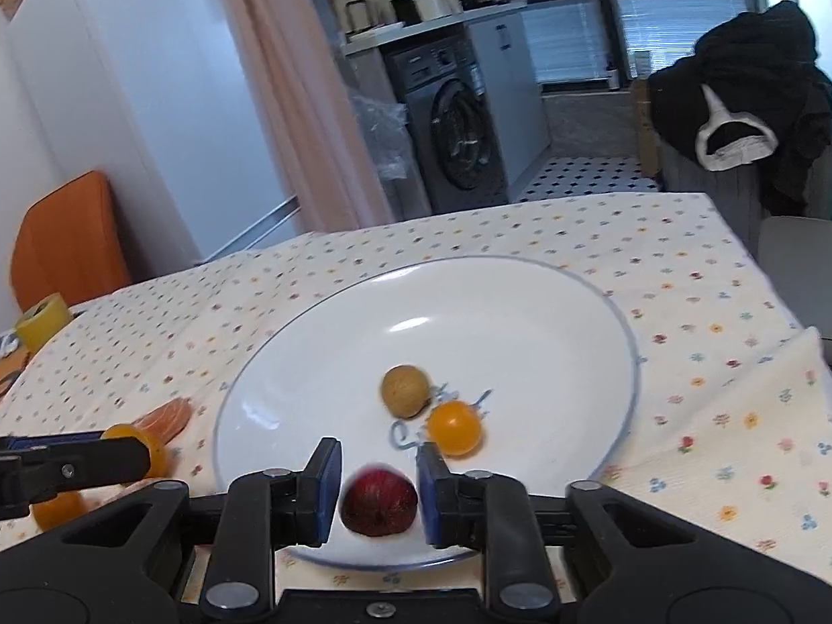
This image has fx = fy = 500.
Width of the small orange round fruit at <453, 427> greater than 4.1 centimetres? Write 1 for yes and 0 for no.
0

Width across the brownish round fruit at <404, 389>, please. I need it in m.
0.025

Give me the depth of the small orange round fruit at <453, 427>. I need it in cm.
21.7

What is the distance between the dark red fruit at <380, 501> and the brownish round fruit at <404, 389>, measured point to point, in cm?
12.8

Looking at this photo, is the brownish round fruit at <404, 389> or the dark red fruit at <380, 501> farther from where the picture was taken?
brownish round fruit

